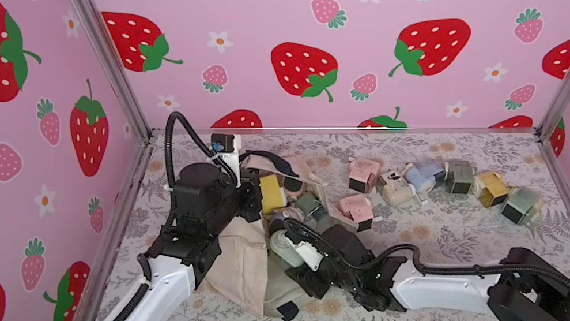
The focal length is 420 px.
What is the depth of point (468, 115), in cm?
124.1
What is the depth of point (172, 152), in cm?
58.2
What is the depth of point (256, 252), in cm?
80.4
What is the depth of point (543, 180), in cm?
113.2
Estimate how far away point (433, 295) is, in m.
0.588
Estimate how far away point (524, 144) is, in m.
1.217
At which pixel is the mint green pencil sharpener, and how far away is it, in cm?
(523, 206), 100.6 cm
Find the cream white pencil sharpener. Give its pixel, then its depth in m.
(397, 190), 1.054 m
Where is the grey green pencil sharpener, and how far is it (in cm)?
(460, 175), 106.2 cm
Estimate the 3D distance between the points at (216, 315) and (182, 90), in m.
0.613
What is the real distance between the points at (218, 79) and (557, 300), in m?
0.944
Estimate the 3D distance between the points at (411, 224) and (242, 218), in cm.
44.6
